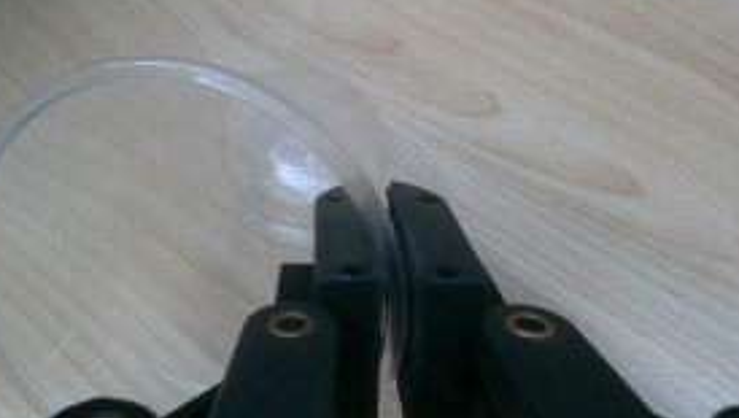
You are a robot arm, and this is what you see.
1. How far is the wooden table at pixel [621, 87] from where the picture was taken? Tell me briefly.
That's 204 millimetres.
2. In this picture, how far from the camera is pixel [292, 389]? Tell me briefly.
61 millimetres, roughly.
3. Now find how far pixel [651, 165] is from the wooden table at pixel [621, 87]. Tell me briefly.
Just about 30 millimetres.
4. Quick one: pixel [651, 165] nearer the lens than pixel [1, 386]?
No.
5. How far back from the lens is pixel [362, 122]? Tell me briefly.
Approximately 198 millimetres.
6. What's the distance from my viewpoint to pixel [244, 39]? Tell me briefly.
Somewhere near 214 millimetres.
